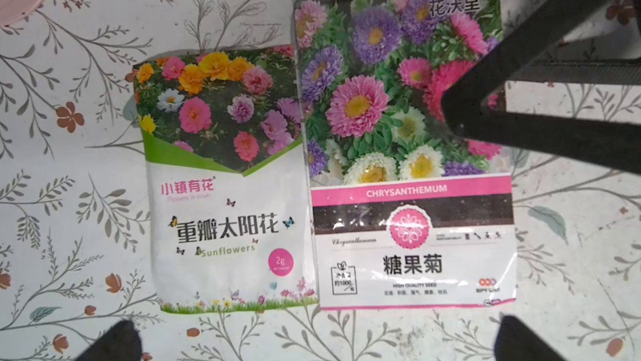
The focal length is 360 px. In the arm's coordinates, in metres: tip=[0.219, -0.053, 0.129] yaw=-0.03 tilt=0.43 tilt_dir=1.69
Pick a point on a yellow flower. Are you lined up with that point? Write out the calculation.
Yellow flower: at (213, 64)
Going straight down, the gripper lands at: (324, 216)
Gap right in the image ~ -0.066 m
Gap up in the image ~ 0.085 m
Image right, in the arm's axes = (cos(yaw), sin(yaw)) = (cos(-0.03), sin(-0.03)) = (1.000, -0.030)
Image up, in the arm's axes = (-sin(yaw), cos(yaw)) = (0.030, 1.000)
Move = gap right * image right + gap up * image up = -0.066 * (1.000, -0.030) + 0.085 * (0.030, 1.000) = (-0.063, 0.087) m
Goal = tip + move = (0.219, -0.053) + (-0.063, 0.087) = (0.156, 0.034) m
Length of the move = sqrt((-0.063)**2 + 0.087**2) = 0.107 m
Lined up (within 0.02 m)? 0.107 >= 0.02, so no
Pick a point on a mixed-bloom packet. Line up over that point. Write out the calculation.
Mixed-bloom packet: at (221, 117)
Going straight down, the gripper lands at: (324, 216)
Gap right in the image ~ -0.063 m
Gap up in the image ~ 0.055 m
Image right, in the arm's axes = (cos(yaw), sin(yaw)) = (cos(-0.03), sin(-0.03)) = (1.000, -0.030)
Image up, in the arm's axes = (-sin(yaw), cos(yaw)) = (0.030, 1.000)
Move = gap right * image right + gap up * image up = -0.063 * (1.000, -0.030) + 0.055 * (0.030, 1.000) = (-0.061, 0.057) m
Goal = tip + move = (0.219, -0.053) + (-0.061, 0.057) = (0.158, 0.004) m
Length of the move = sqrt((-0.061)**2 + 0.057**2) = 0.083 m
Lined up before moving (within 0.02 m)? 0.083 >= 0.02, so no
